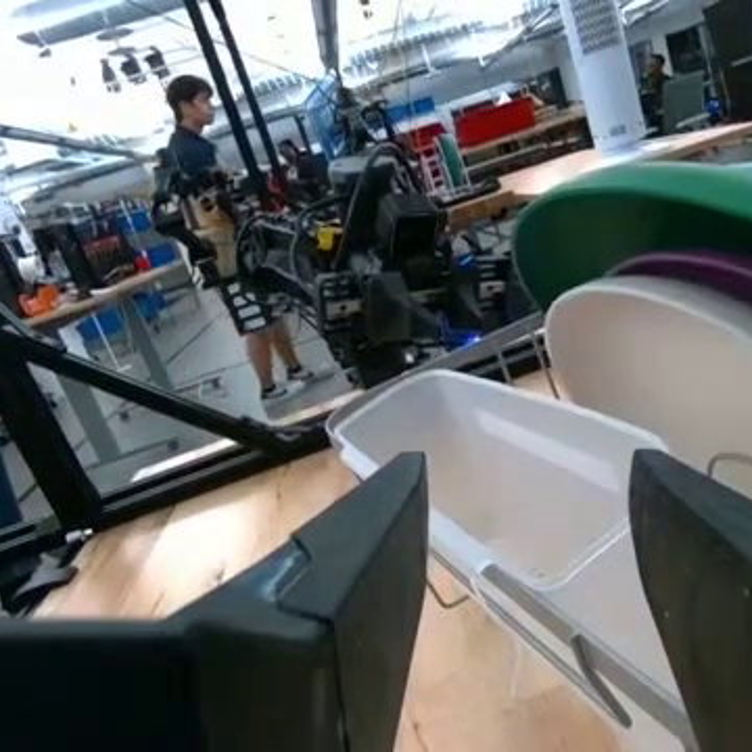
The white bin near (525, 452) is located 16.0 centimetres from the end effector's fingertips.
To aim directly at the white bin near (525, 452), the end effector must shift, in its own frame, down.
